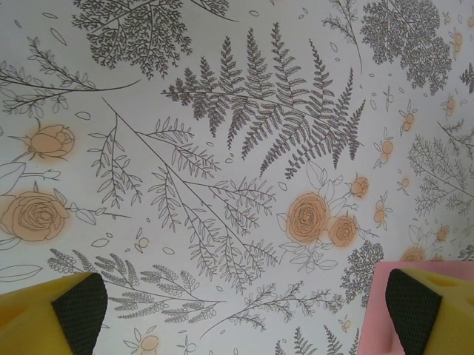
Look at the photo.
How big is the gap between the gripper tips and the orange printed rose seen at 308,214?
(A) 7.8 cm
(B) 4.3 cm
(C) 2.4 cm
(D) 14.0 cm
D
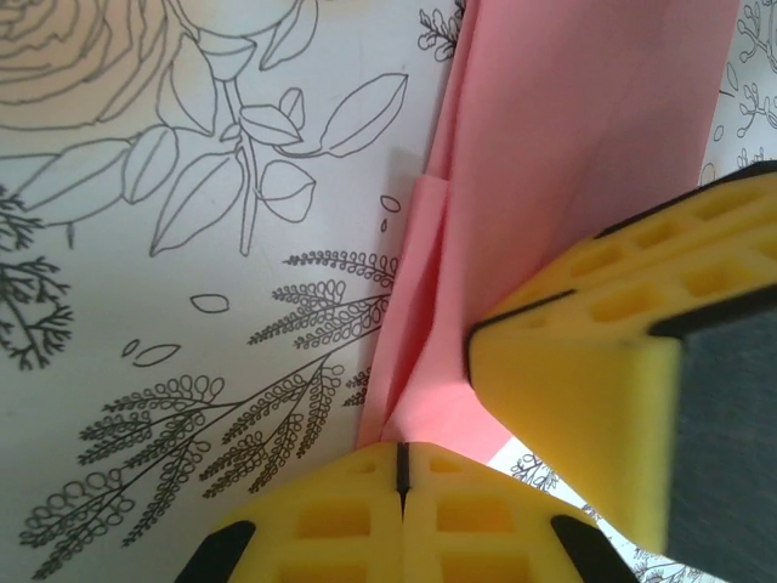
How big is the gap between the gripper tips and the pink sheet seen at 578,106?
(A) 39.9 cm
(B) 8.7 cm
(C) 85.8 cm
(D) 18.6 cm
B
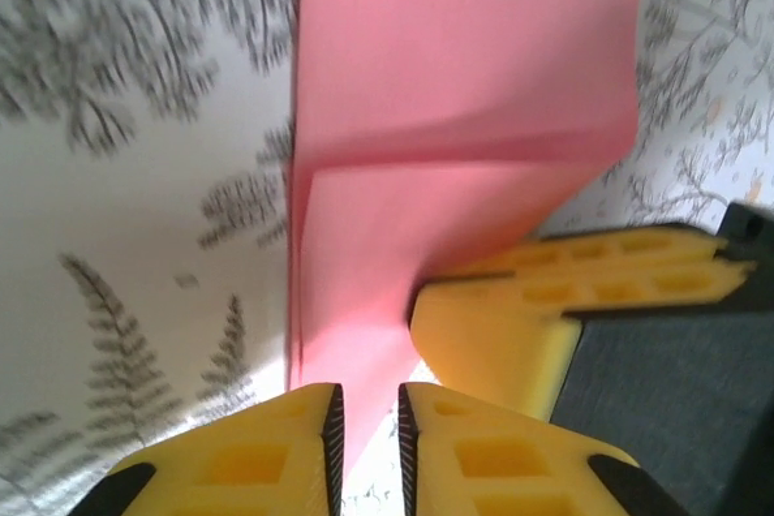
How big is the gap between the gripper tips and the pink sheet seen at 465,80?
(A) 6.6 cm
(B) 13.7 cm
A
